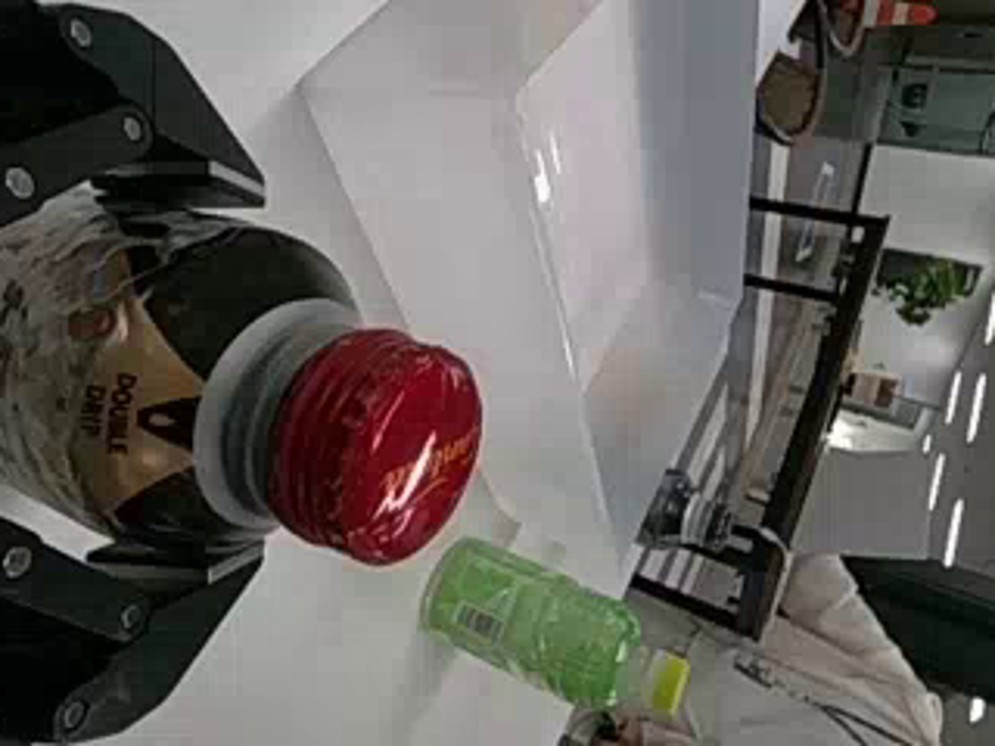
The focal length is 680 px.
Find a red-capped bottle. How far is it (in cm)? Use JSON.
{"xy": [244, 374], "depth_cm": 11.7}
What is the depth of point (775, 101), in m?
1.522
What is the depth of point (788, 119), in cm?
149.7
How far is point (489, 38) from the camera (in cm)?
21.7
